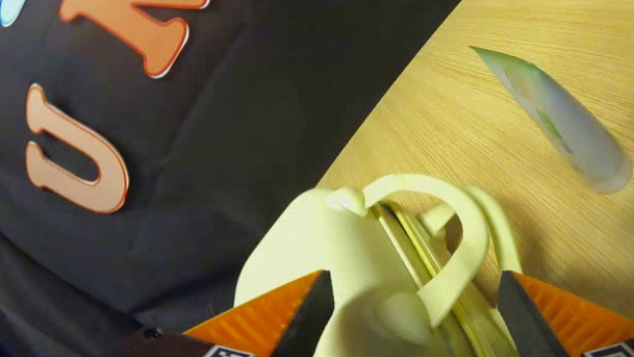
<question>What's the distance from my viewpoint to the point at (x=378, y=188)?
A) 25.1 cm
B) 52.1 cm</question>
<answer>A)</answer>
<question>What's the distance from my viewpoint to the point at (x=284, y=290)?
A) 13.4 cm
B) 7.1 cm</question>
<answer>A)</answer>
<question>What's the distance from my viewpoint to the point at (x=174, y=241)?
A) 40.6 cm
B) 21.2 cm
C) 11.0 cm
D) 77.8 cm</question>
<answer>D)</answer>
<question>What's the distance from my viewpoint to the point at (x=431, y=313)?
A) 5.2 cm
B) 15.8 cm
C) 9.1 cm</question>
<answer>B)</answer>
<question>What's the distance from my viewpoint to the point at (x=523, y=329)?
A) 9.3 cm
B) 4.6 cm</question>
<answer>A)</answer>
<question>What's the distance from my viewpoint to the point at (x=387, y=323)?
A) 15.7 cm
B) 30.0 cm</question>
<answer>A)</answer>
